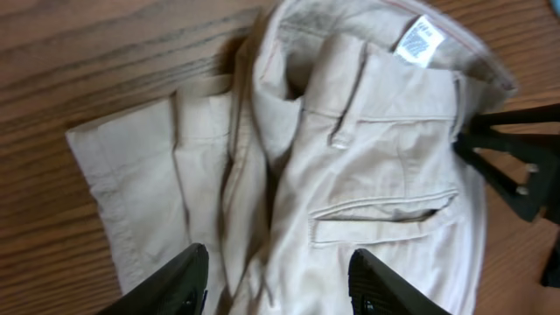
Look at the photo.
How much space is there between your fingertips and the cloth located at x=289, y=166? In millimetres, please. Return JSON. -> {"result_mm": 67}
